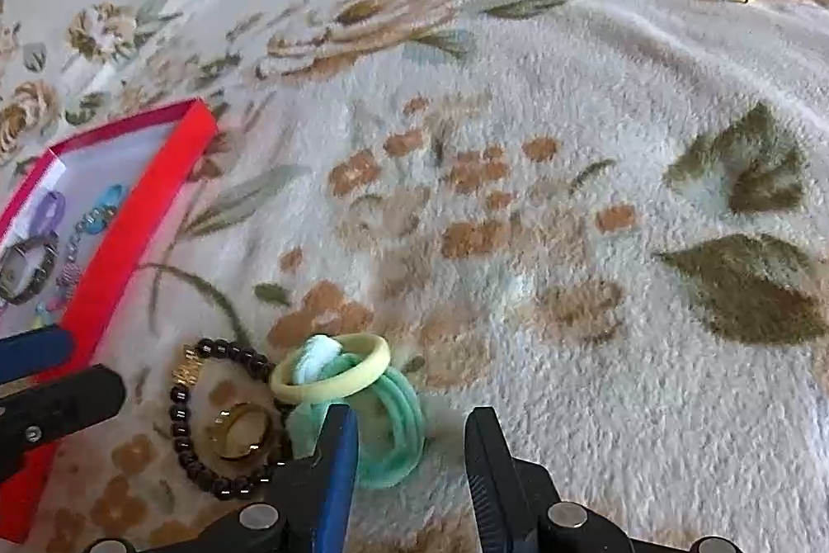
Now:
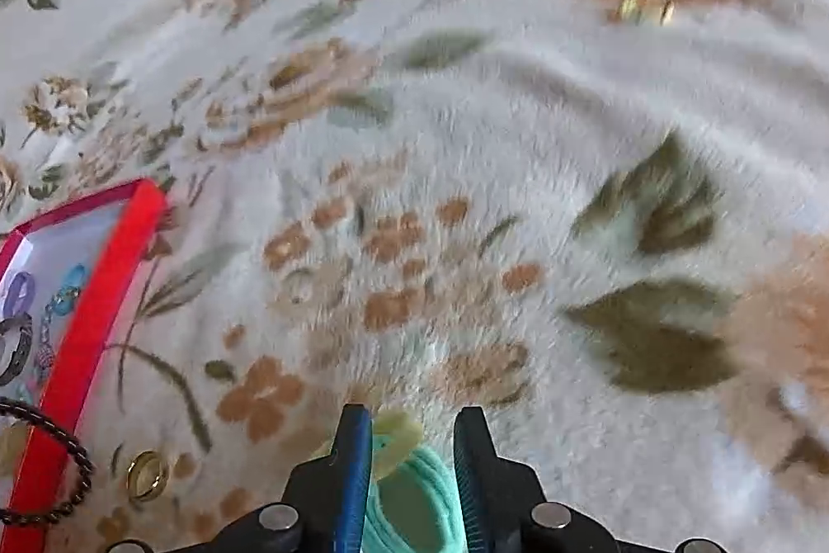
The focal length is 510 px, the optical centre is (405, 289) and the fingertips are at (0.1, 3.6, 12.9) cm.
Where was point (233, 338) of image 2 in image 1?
[289, 262]
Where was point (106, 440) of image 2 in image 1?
[132, 362]
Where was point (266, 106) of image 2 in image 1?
[334, 40]
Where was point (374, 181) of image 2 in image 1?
[455, 116]
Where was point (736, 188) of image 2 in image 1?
[821, 161]
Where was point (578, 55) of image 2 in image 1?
[665, 21]
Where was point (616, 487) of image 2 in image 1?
[713, 435]
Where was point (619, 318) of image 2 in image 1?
[714, 267]
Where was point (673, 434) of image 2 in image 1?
[768, 385]
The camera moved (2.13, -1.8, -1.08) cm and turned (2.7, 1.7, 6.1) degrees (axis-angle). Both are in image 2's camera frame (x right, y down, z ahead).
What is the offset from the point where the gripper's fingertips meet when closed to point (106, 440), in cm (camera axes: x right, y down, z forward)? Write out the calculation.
Same point in image 1: (132, 362)
Lens distortion: too large to triangulate
Estimated depth ~ 20.9 cm
Right of the camera ~ -14.6 cm
Down from the camera ~ 7.3 cm
Offset = (right, down, depth) - fingertips = (-14.6, 7.3, 20.9) - (0.1, 3.6, 12.9) = (-14.7, 3.7, 8.0) cm
Between the fingers? no
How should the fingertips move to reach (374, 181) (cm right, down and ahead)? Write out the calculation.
Same point in image 1: (455, 116)
Lens distortion: small
Without the rotation = (455, 116) rotated by (-2.7, -1.7, -6.1) degrees = (422, 139)
Disparity in x = 422 - 374 = 48 px
Pixels from centre = 422 - 405 = 17 px
Depth = (focal length * move right - pixels from centre * move ahead) / disparity = (510 * 2.13 - 17 * (-1.08)) / 48 = (1086.3 - (-18.36)) / 48 = 1104.66 / 48 = 23.0 cm
Right of the camera = (x - centre x) * depth / focal length = (374 - 405) * 23.0 / 510 = -1.4 cm
Down from the camera = (y - centre y) * depth / focal length = (181 - 289) * 23.0 / 510 = -4.9 cm
Offset = (right, down, depth) - fingertips = (-1.4, -4.9, 23.0) - (0.1, 3.6, 12.9) = (-1.5, -8.5, 10.1) cm
Between the fingers? no
